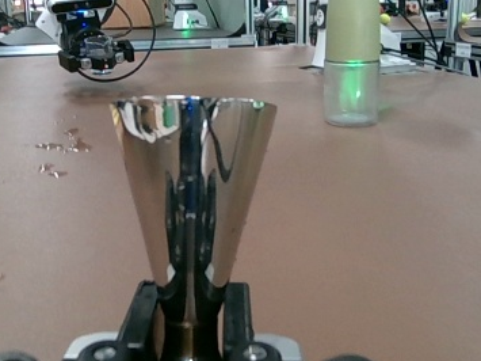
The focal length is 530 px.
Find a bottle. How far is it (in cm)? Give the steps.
Location: (351, 64)
Edge pixels: (326, 32), (378, 33)
Apparent span = sqrt((378 - 326)**2 + (33 - 32)**2) = 52 px
Physical span ~ 6.4 cm
Distance = focal length * physical span / apparent span = 530 * 6.4 / 52 = 65.2 cm
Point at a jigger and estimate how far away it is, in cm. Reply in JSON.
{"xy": [191, 149], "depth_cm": 11.5}
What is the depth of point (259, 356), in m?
0.116
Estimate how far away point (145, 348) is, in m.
0.128
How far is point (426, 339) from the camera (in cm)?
25.2
